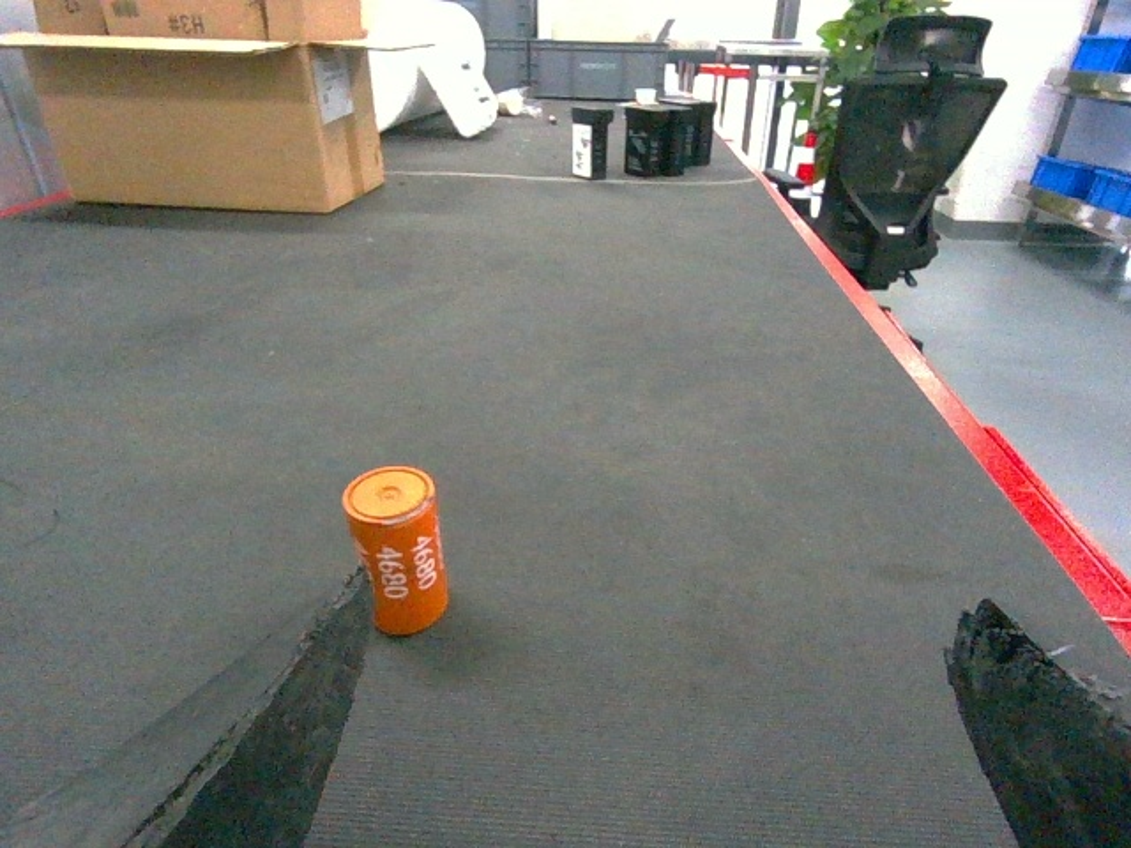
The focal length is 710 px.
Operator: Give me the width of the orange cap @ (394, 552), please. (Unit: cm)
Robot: To grasp the orange cap @ (394, 552), the gripper must open about 4 centimetres.
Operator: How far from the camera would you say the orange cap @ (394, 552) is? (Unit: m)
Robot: The depth of the orange cap @ (394, 552) is 0.35 metres.
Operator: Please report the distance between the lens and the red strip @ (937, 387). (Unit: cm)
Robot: The red strip @ (937, 387) has a depth from the camera of 66 centimetres.
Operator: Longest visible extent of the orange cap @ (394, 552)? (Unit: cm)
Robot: The object referred to as the orange cap @ (394, 552) is roughly 9 centimetres long.
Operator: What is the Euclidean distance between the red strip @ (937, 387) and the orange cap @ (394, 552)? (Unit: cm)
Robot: From the red strip @ (937, 387) to the orange cap @ (394, 552) it is 53 centimetres.
